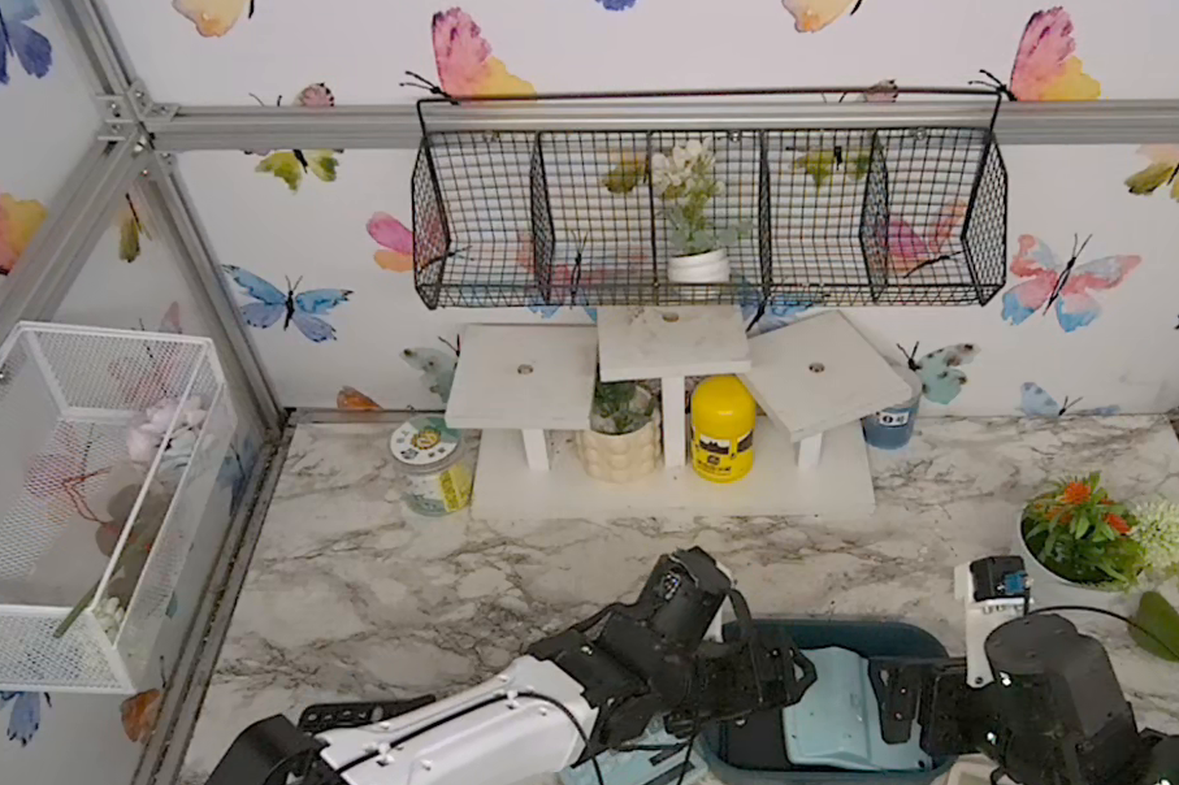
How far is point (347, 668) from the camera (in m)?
1.01
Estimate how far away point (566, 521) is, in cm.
113.3
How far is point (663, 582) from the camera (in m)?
0.68
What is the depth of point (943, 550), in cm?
110.8
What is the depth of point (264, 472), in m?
1.24
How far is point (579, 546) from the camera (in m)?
1.11
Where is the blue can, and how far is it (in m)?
(885, 429), 1.179 m
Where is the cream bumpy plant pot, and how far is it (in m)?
(624, 430), 1.131 m
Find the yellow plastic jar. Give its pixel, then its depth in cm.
(723, 406), 107.7 cm
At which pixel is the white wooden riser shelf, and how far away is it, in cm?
(706, 415), 108.7 cm
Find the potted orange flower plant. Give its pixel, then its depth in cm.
(1148, 545), 91.9 cm
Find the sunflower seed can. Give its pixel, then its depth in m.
(434, 460), 1.077 m
